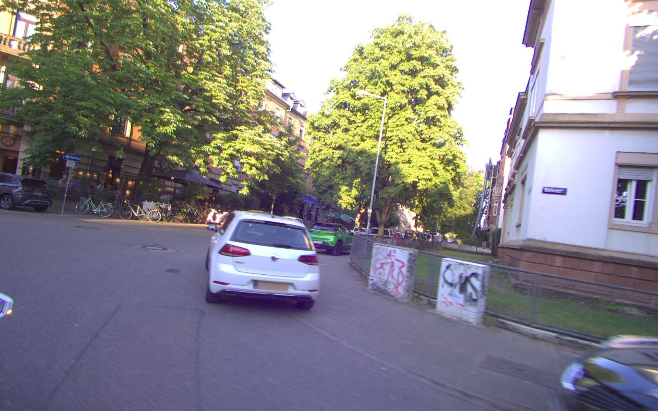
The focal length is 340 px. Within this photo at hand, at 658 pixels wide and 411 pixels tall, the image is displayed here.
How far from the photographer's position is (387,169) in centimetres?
2216

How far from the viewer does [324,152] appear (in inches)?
816

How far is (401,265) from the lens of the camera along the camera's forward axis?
741 centimetres

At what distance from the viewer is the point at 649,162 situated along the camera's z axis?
348 inches

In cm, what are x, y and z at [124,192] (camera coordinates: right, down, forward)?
(-1146, -120, 1882)

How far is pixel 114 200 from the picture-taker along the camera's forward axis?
19077 mm

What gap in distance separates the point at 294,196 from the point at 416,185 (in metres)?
14.4

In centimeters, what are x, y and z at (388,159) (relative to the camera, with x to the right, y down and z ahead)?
(349, -321, 2024)

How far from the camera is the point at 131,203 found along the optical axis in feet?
62.0

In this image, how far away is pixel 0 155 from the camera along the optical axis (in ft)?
69.3

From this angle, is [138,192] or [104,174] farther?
[104,174]

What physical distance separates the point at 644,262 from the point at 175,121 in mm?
17520

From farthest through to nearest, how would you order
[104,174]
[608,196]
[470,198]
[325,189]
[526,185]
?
[470,198] → [325,189] → [104,174] → [526,185] → [608,196]

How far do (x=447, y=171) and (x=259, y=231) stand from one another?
18.3 m

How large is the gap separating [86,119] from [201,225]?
10065 millimetres

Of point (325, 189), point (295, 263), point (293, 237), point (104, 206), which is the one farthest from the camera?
point (325, 189)

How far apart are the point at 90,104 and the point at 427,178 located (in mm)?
15674

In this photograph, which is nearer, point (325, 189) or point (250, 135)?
point (250, 135)

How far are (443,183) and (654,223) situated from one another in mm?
11506

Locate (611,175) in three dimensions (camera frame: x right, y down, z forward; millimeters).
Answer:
(7569, -1010, 9121)

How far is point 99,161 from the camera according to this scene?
24023 millimetres

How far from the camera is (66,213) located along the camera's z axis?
17.9 meters
